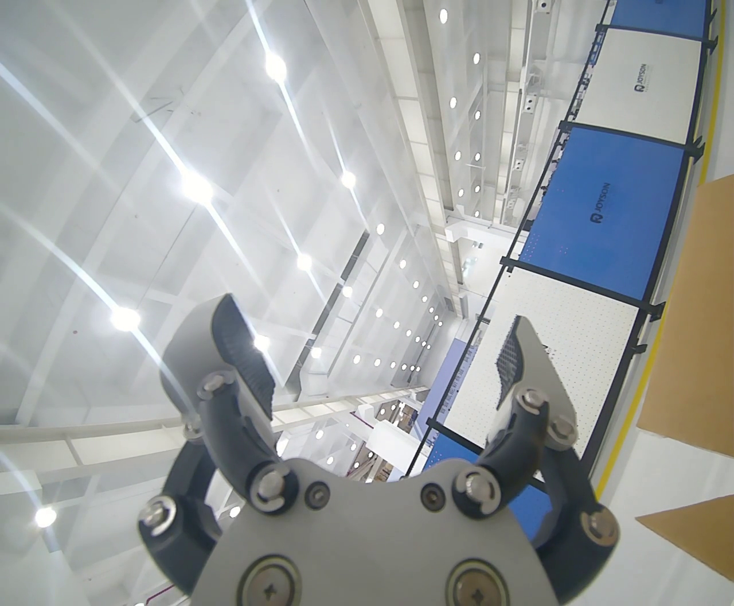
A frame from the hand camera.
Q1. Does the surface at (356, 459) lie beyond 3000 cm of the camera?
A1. No

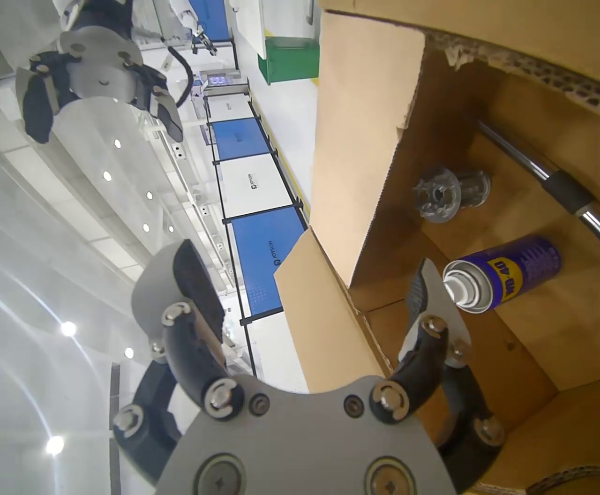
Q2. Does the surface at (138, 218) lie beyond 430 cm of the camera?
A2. Yes

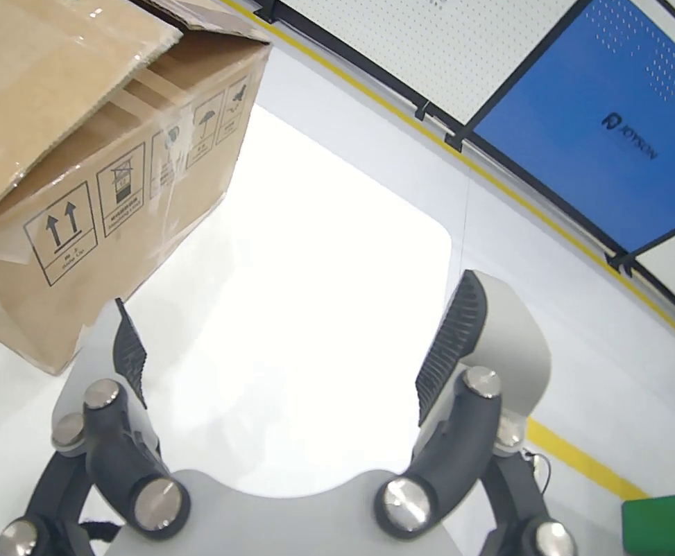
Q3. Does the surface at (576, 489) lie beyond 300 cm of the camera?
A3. No

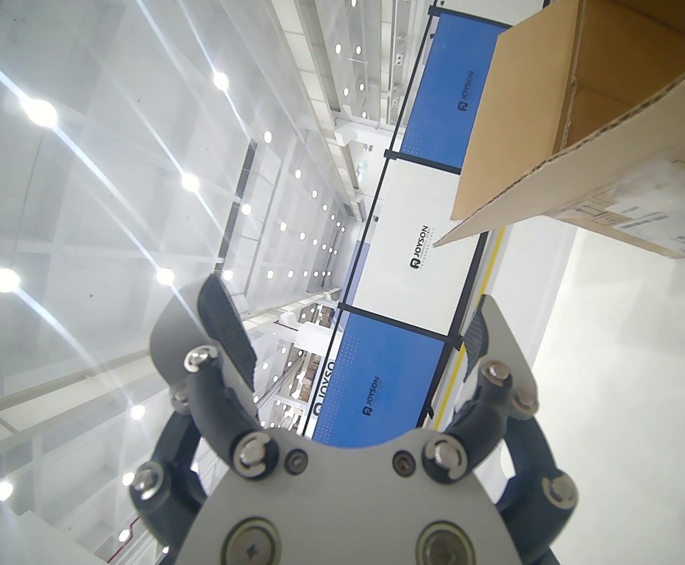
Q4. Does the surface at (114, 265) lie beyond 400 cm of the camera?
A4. Yes

